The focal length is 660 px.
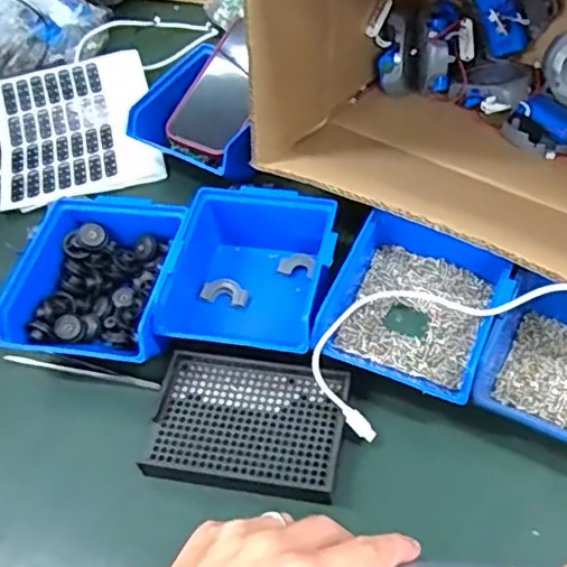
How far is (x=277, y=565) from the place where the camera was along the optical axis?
32.1cm

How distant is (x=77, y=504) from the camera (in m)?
0.47

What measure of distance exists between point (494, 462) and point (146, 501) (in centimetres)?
24.2

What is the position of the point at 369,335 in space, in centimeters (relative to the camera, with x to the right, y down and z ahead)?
(6.6, 4.0, 50.2)

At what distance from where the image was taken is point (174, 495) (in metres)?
0.47

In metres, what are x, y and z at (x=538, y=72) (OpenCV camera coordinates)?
(0.253, -0.209, 0.631)

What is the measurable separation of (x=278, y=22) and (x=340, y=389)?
27.9cm

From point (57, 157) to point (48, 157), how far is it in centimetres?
1.0

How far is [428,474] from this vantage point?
45.4 cm

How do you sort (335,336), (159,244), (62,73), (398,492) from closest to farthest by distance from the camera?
1. (398,492)
2. (335,336)
3. (159,244)
4. (62,73)

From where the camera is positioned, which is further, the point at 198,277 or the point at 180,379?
the point at 198,277

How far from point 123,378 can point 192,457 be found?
90 mm

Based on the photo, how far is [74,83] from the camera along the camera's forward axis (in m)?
0.74

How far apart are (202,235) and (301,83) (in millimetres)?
158

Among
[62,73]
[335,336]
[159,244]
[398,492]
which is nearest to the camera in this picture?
[398,492]

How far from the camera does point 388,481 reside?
17.85 inches

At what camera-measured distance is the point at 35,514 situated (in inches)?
18.60

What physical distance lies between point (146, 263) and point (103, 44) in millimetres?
361

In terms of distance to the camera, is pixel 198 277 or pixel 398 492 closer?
pixel 398 492

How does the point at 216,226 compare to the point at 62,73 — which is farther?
the point at 62,73

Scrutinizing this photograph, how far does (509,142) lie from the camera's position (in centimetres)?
58.9

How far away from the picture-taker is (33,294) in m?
0.53

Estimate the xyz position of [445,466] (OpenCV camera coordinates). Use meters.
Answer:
(0.113, 0.128, 0.456)
